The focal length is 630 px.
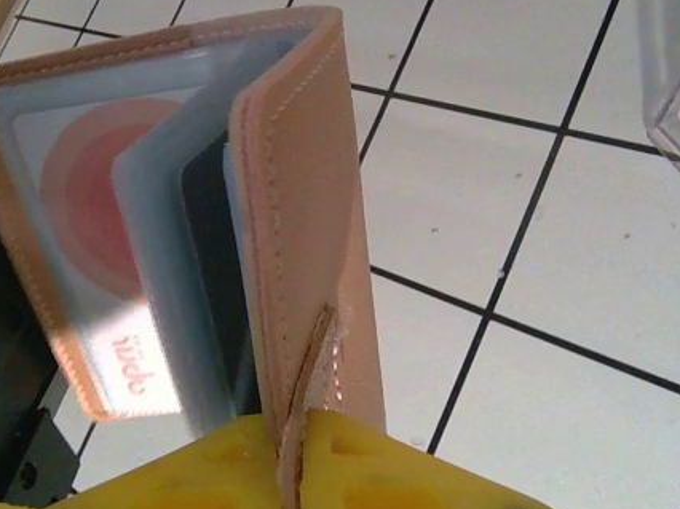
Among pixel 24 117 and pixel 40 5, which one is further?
pixel 40 5

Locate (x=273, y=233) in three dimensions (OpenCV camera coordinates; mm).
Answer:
(-8, -3, 79)

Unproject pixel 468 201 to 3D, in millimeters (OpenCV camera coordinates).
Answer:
(66, -28, 336)

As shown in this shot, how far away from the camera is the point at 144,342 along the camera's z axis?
0.153 m

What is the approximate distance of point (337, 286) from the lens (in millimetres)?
118

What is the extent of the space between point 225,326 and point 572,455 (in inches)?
9.39

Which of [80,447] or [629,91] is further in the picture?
[80,447]

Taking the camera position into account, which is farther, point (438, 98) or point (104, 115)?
point (438, 98)

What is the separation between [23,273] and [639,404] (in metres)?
0.252

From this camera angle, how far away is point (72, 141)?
0.130 meters

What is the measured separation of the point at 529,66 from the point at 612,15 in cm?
4.6

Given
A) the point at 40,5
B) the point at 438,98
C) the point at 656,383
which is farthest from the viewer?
the point at 40,5

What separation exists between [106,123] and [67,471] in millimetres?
100

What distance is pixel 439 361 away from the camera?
321mm

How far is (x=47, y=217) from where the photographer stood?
13.9 centimetres

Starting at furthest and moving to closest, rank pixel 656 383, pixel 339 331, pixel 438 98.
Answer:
1. pixel 438 98
2. pixel 656 383
3. pixel 339 331

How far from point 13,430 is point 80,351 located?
25mm

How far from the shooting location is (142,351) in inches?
6.10

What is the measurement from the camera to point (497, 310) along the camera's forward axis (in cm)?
31.7

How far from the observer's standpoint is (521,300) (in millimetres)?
314

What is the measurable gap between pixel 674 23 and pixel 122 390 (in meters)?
0.309

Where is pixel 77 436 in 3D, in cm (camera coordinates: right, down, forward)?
(-17.0, 11.8, 39.8)

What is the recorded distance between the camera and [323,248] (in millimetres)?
105
